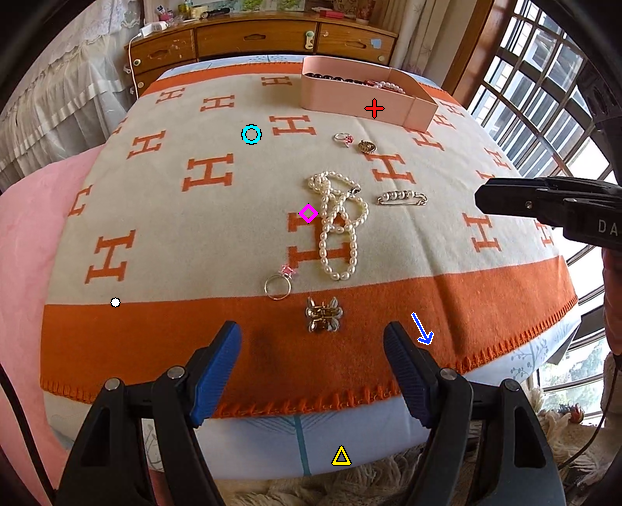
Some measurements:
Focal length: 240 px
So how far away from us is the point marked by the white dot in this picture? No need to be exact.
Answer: It's about 131 mm away.
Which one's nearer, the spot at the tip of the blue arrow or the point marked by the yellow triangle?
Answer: Should be the point marked by the yellow triangle.
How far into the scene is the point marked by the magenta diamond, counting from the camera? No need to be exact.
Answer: The depth is 180 mm.
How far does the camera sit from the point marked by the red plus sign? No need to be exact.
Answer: Around 245 mm.
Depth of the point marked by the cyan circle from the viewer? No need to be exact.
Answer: I'd estimate 219 mm.
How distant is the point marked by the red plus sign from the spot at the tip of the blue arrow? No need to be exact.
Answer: I get 267 mm.
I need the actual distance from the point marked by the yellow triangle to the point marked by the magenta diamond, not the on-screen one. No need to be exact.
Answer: My estimate is 170 mm.
